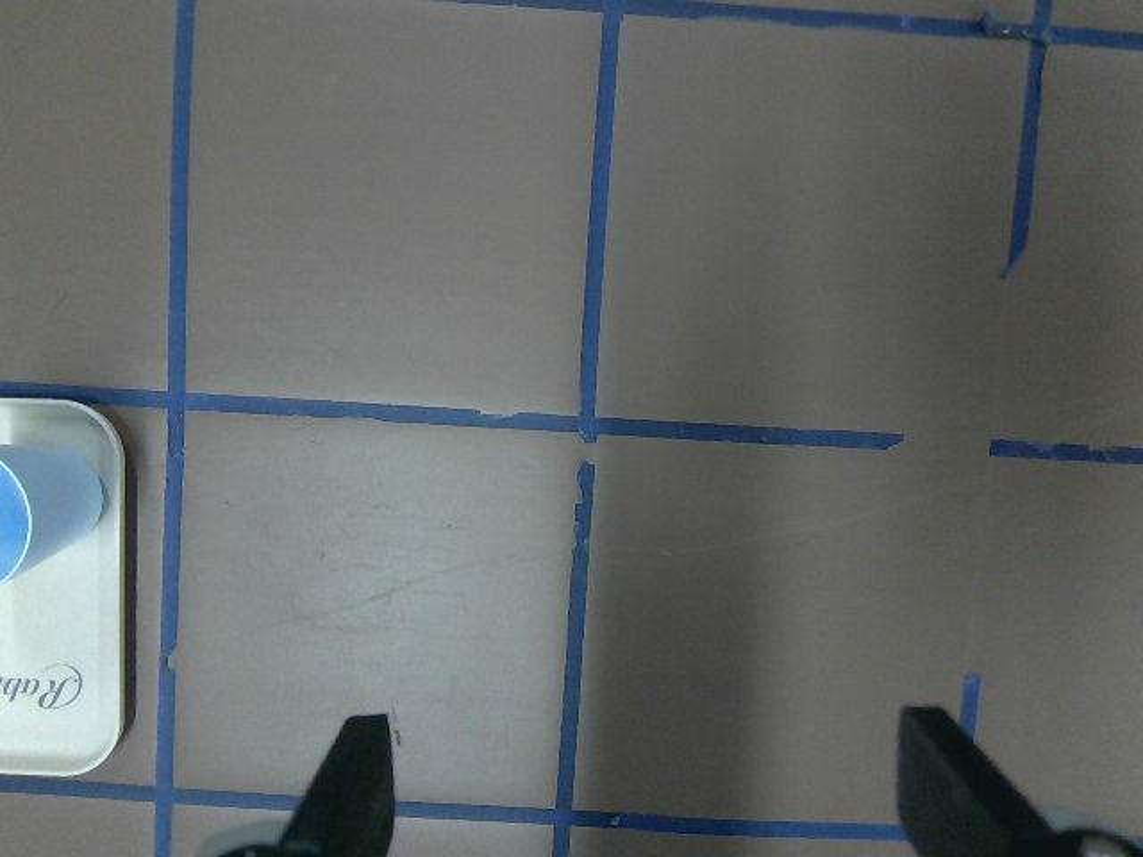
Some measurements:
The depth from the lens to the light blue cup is 42.7 centimeters.
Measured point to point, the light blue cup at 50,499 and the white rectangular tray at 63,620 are 10.7 centimeters apart.
